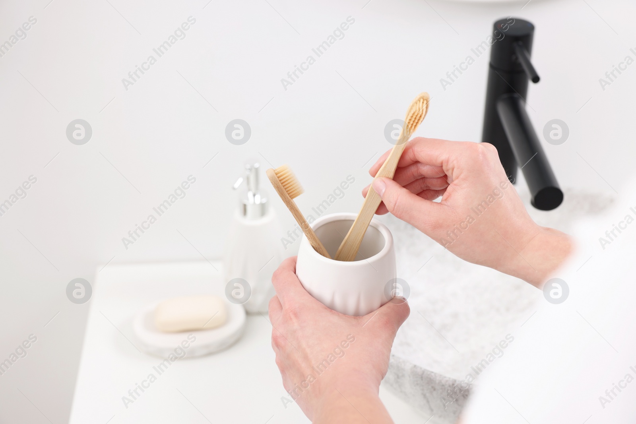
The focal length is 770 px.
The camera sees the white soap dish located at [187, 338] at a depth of 848 millimetres.
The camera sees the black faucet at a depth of 741 millimetres.
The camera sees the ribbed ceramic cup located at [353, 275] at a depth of 604 millimetres.
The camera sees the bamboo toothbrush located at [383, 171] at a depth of 636 millimetres.
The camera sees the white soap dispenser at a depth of 874 millimetres.
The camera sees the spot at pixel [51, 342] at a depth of 1000 millimetres.
